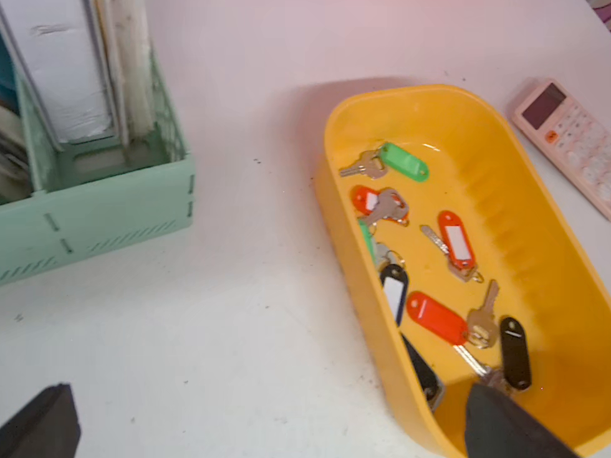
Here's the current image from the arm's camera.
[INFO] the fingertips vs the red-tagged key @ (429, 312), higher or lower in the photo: lower
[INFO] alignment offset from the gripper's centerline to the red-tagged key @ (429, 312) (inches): right by 5; down by 6
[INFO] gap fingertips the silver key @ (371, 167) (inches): 12
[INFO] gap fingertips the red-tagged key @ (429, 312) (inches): 10
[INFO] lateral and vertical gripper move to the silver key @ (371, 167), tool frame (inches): right by 4; down by 3
